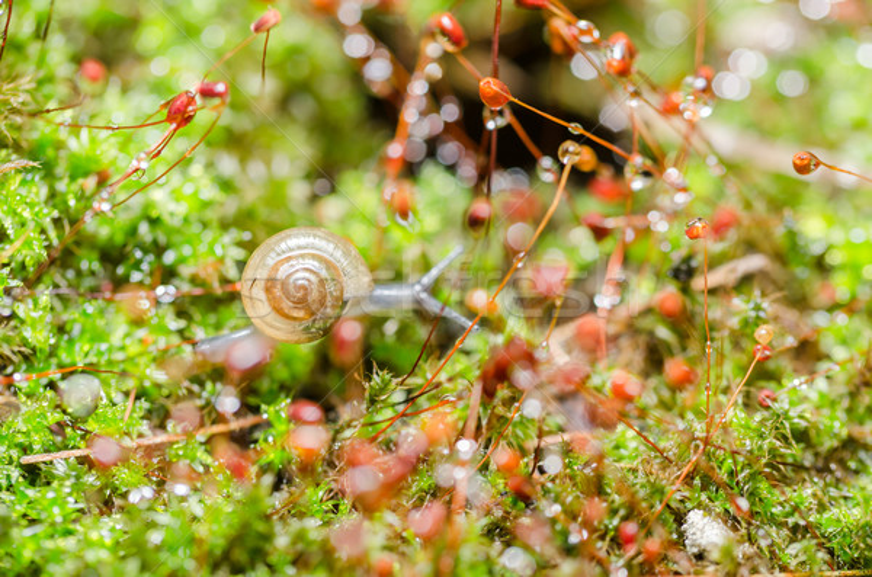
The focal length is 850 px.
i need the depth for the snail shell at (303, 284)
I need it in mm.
Estimated at 37 mm.
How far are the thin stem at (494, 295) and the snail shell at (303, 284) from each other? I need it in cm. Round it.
Estimated: 1 cm.
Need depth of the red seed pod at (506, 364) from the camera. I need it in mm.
The depth is 38 mm.
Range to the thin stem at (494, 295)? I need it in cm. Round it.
It's 4 cm away.
